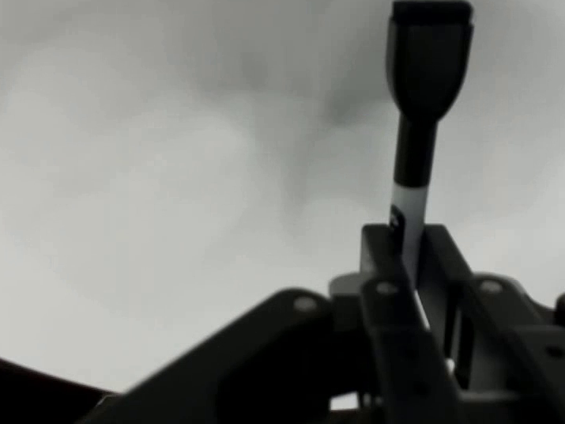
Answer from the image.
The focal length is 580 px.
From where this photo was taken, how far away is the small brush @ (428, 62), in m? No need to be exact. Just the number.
0.14
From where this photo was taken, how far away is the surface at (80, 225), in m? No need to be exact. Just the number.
0.30
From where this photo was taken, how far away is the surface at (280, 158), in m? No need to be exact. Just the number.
0.26
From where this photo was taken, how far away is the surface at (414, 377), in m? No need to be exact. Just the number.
0.09
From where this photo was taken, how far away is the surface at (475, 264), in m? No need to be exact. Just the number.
0.29
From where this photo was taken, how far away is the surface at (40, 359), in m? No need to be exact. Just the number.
0.37
